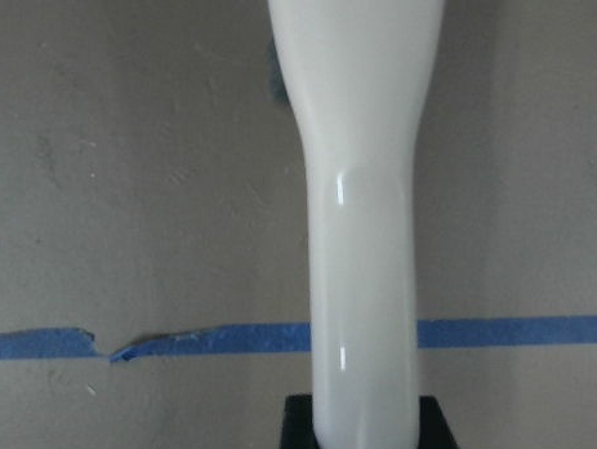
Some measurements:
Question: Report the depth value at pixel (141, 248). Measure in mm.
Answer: 183 millimetres

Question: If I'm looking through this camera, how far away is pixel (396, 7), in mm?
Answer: 126 millimetres

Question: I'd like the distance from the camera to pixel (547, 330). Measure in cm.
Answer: 19.5 centimetres

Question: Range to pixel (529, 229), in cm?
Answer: 18.6 centimetres

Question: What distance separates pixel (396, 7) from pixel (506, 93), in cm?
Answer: 6.4 centimetres

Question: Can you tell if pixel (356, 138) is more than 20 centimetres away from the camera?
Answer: no

